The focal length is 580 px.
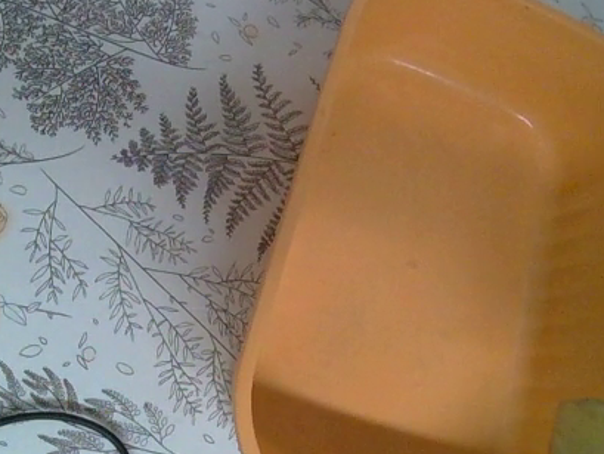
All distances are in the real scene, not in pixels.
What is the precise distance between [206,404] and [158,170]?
0.108 meters

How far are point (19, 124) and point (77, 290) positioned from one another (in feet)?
0.264

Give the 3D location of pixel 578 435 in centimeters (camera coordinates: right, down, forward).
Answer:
(4.2, 3.2, 9.1)

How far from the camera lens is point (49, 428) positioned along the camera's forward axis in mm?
227

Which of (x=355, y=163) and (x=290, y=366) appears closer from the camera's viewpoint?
(x=290, y=366)

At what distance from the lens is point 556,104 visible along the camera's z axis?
31.7 cm

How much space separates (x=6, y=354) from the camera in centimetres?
22.8

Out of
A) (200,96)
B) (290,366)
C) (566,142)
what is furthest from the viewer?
(566,142)

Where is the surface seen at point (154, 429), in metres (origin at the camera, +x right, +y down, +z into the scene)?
(-0.063, 0.086, 0.239)

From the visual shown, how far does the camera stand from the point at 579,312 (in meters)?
0.285

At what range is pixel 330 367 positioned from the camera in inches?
10.50

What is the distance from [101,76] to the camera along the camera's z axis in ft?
0.878

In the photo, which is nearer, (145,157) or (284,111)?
(145,157)

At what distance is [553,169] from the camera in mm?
331

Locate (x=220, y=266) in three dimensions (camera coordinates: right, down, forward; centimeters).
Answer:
(-3.8, 1.8, 26.5)

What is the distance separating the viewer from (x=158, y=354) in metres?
0.247

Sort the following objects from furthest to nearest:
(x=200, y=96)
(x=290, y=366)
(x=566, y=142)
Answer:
1. (x=566, y=142)
2. (x=200, y=96)
3. (x=290, y=366)

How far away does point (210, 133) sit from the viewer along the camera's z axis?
0.914ft

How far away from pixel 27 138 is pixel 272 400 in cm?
16.1

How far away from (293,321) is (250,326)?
70 mm

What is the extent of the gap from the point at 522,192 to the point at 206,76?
0.180 m

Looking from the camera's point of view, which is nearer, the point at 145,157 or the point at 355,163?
the point at 145,157

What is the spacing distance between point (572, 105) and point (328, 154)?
131mm
